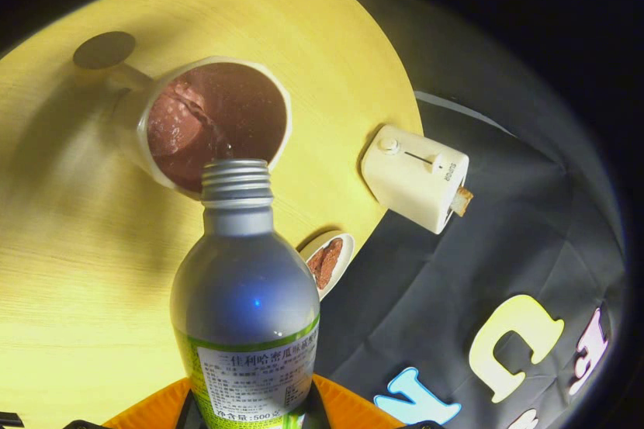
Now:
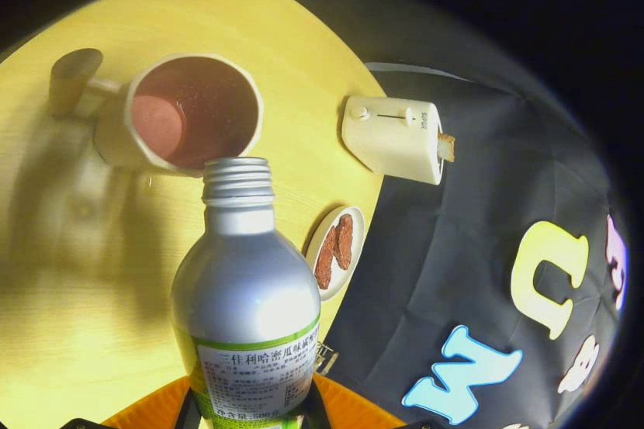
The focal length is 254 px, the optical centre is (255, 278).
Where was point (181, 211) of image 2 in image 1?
[181, 206]
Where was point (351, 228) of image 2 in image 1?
[339, 252]
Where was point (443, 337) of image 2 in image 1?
[393, 374]
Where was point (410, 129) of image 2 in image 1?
[433, 176]
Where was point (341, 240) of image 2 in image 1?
[325, 262]
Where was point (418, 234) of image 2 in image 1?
[402, 272]
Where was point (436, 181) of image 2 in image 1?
[437, 230]
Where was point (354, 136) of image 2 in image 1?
[374, 167]
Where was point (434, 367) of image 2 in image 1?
[377, 398]
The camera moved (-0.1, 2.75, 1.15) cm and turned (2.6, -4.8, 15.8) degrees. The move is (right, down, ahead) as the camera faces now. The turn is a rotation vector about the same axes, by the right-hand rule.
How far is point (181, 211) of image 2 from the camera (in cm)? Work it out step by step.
Same point in image 1: (181, 206)
Lens distortion: too large to triangulate
Depth ≈ 24.6 cm
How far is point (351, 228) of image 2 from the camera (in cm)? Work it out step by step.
Same point in image 1: (339, 252)
Lens distortion: too large to triangulate
Depth ≈ 47.0 cm
